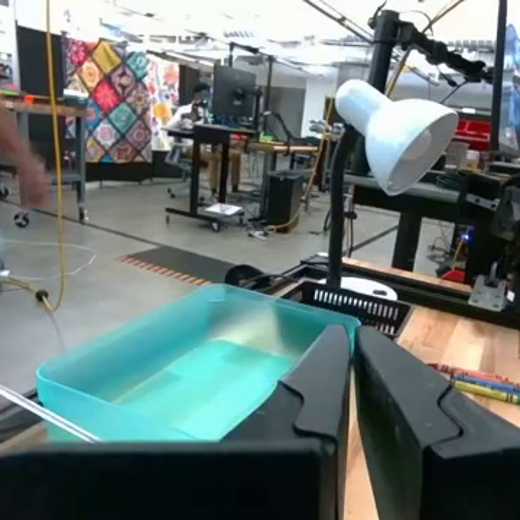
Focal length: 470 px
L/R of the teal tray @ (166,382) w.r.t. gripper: Left.
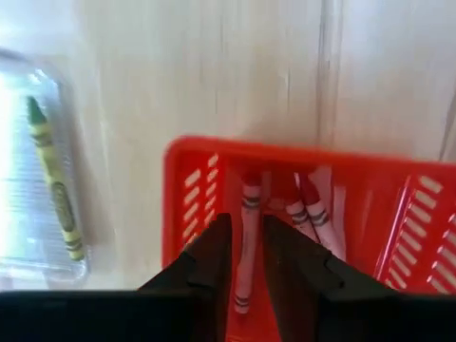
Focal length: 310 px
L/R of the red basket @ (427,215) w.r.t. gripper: Right.
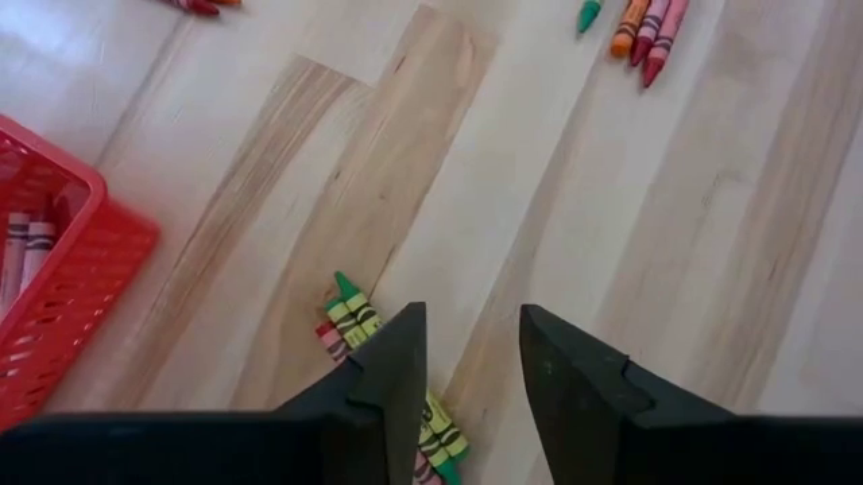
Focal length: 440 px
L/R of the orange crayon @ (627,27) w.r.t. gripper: Right.
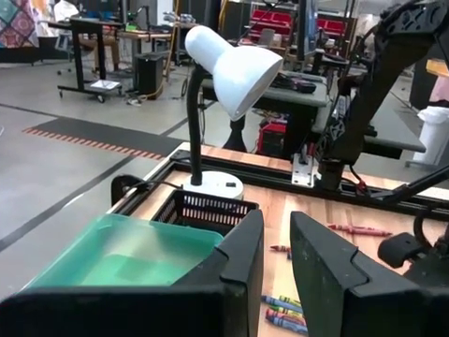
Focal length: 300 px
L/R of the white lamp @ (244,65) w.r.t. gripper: Left.
